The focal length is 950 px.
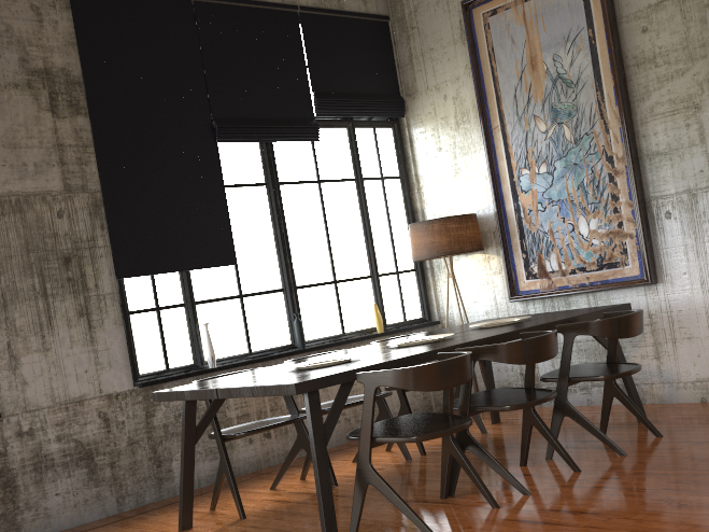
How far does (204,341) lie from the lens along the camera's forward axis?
8.60 m

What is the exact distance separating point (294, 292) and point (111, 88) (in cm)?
255

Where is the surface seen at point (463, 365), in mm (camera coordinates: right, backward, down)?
(652, -5686, 597)

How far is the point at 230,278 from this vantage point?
888cm

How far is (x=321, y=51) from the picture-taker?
9900 mm

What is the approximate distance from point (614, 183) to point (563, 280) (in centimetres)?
109

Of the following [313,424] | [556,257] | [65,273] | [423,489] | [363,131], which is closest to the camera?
[313,424]

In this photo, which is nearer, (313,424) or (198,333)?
(313,424)

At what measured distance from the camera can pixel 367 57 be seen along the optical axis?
33.9ft

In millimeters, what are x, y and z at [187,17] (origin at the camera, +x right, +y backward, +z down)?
(-1522, -8831, -2262)

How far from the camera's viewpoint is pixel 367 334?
9.89 m

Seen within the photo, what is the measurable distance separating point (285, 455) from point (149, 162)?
2.95 metres

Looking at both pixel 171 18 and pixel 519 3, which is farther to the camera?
pixel 519 3

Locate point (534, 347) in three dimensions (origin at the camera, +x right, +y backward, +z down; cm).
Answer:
(117, -617, 53)

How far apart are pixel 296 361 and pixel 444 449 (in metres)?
1.71

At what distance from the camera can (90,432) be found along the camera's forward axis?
25.1 feet

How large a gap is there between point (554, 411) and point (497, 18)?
435cm

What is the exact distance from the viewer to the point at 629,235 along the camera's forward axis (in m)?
8.68

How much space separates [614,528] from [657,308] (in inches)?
157

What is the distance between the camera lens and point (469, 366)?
18.9 feet

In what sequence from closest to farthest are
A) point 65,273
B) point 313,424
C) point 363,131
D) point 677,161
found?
point 313,424 → point 65,273 → point 677,161 → point 363,131

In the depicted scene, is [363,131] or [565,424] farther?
[363,131]

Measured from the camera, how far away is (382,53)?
10516 millimetres
